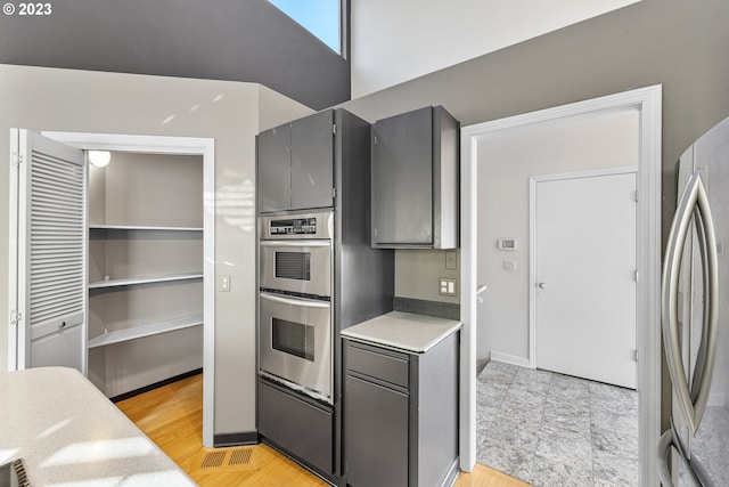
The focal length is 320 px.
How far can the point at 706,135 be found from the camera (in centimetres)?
99

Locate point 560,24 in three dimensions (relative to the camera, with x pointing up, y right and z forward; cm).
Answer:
(191, 171, 277)

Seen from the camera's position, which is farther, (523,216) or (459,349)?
(523,216)

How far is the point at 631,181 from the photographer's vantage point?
2.96m

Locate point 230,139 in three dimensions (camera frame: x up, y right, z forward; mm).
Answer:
(746, -963, 2281)

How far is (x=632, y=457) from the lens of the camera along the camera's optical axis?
2.08 m

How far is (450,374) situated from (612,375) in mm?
2230

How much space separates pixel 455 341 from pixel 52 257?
2.54m

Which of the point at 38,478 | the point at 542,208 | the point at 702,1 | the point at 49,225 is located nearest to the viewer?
the point at 38,478

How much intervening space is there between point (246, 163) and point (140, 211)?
1536 millimetres

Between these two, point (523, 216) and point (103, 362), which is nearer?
point (103, 362)

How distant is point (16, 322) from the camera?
1.76m

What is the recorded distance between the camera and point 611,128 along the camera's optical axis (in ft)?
9.83

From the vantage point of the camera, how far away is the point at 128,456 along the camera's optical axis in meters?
0.69

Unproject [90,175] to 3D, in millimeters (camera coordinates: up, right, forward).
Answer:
(588, -2357, 2729)

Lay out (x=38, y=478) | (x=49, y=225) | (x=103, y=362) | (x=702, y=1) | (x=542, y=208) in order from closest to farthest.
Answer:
1. (x=38, y=478)
2. (x=702, y=1)
3. (x=49, y=225)
4. (x=103, y=362)
5. (x=542, y=208)

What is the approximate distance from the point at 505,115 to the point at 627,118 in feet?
6.19

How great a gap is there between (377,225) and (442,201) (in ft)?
1.40

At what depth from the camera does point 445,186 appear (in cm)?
188

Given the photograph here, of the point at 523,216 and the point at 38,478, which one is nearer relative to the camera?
the point at 38,478

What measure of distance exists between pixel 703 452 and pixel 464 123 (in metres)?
1.82

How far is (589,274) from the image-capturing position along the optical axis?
316 cm

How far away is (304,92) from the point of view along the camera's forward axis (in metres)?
3.73
